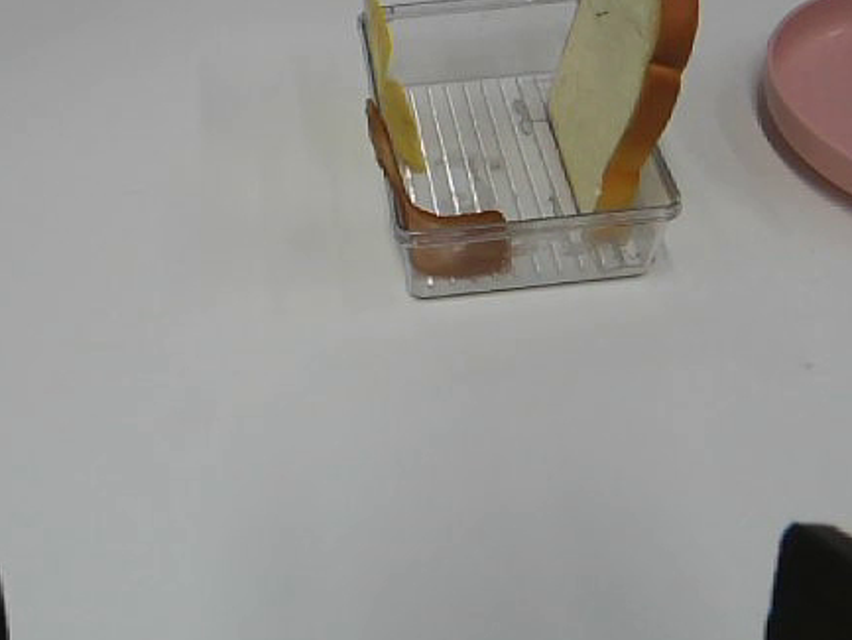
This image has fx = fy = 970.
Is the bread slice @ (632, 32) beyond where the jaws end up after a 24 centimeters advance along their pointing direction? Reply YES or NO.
YES
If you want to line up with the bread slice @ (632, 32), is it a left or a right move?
Right, that's it.
